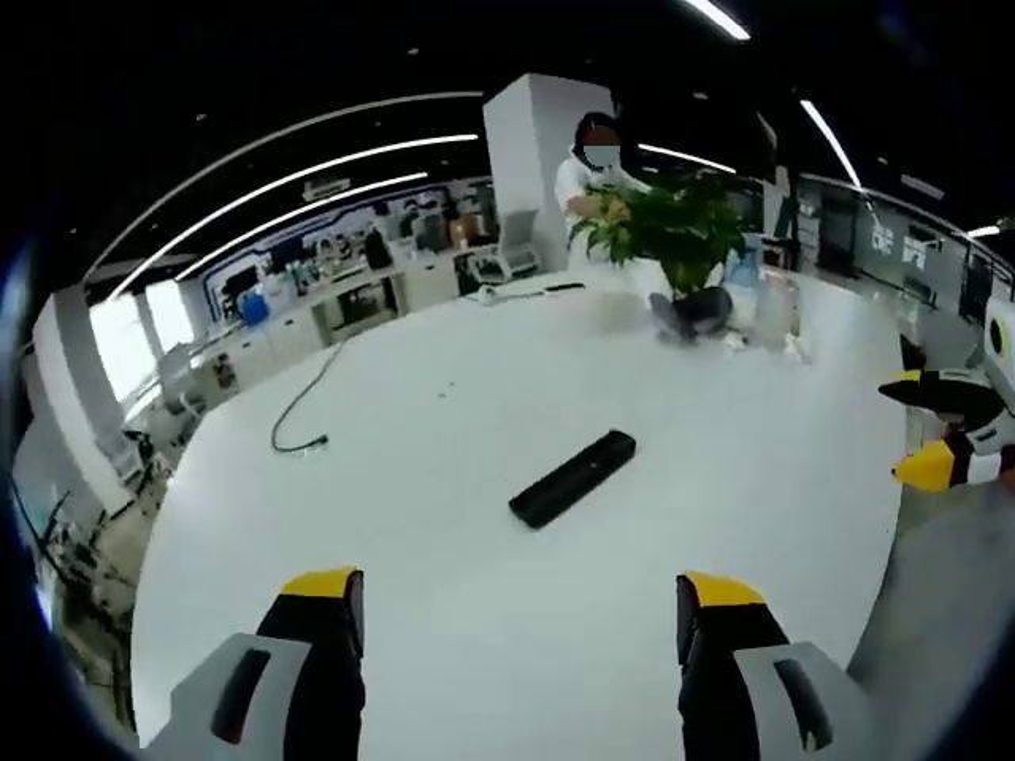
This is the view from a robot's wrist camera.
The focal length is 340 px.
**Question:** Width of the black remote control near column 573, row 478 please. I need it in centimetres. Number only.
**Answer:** 3.8

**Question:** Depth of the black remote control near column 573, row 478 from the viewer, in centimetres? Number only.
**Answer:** 32.1

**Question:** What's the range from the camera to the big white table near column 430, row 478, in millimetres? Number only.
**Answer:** 367

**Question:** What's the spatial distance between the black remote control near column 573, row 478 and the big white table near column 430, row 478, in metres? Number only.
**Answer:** 0.162

